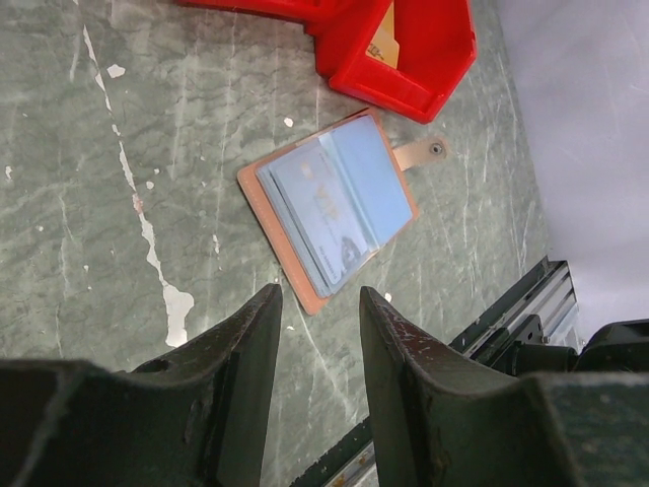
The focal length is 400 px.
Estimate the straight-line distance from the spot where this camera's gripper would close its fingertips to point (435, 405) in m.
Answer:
0.098

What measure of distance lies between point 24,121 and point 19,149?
0.013 metres

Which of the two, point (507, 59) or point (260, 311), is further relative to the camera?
point (507, 59)

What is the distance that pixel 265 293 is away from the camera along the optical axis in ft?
0.431

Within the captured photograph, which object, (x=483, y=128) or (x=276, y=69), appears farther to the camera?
(x=483, y=128)

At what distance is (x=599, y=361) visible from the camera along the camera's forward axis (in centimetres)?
36.7

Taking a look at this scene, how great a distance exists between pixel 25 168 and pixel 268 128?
0.140 m

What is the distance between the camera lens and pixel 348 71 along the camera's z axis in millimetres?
270

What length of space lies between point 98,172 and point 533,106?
2.093ft

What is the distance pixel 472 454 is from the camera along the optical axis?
4.9 centimetres

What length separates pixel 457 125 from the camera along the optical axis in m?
0.454

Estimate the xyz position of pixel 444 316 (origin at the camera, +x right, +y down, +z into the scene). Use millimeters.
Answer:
(118, 68, 386)

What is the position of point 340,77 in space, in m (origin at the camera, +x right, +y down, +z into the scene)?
(0.012, -0.116, 0.273)

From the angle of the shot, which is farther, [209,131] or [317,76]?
[317,76]

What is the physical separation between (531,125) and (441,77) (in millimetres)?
377

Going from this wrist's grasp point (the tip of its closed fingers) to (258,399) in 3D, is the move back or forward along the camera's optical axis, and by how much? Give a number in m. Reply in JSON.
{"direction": "back", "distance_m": 0.046}

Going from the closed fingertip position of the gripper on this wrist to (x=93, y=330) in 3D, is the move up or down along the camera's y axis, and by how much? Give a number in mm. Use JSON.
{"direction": "down", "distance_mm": 20}

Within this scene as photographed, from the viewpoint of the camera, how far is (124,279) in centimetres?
19.4

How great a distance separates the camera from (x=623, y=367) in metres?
0.354

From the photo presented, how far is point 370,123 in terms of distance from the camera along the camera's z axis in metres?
0.327

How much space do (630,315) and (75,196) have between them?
0.758m

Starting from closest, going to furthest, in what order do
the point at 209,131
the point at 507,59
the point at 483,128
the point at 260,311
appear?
the point at 260,311, the point at 209,131, the point at 483,128, the point at 507,59

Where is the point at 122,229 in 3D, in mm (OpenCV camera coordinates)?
(-100, -8, 195)

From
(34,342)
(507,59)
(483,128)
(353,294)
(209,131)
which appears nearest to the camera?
(34,342)

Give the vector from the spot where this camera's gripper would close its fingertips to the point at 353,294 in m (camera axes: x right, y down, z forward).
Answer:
(0.021, 0.018, 0.153)

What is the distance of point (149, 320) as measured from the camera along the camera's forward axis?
0.654 feet

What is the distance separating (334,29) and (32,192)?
0.705ft
